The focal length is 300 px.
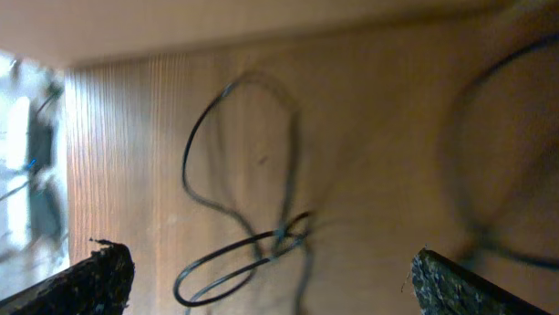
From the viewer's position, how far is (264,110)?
0.25 meters

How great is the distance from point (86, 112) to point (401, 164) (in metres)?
0.29

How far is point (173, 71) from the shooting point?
0.27 meters

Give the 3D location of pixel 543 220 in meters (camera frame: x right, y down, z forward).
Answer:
(0.181, 0.043, 0.201)

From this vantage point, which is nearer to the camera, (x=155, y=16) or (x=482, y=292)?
(x=482, y=292)

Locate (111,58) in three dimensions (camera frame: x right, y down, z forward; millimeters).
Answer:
(-157, -92, 275)

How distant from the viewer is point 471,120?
21.3 centimetres

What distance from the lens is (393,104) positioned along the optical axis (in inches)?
8.86

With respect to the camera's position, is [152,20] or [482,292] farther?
[152,20]

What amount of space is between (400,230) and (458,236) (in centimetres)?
3.9

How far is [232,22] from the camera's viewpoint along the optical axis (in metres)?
0.23

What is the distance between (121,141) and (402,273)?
0.27 meters

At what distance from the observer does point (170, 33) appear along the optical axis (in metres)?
0.24

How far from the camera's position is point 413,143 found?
0.22 metres

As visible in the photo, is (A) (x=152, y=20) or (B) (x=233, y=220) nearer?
(A) (x=152, y=20)

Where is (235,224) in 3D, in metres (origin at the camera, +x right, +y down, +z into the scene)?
(-0.037, 0.056, 0.248)

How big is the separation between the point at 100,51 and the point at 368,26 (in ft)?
0.75

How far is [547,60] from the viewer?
0.670ft

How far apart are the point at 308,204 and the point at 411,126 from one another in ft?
0.32

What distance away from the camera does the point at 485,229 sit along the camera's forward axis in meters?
0.21

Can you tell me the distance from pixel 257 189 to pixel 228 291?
9.0 centimetres
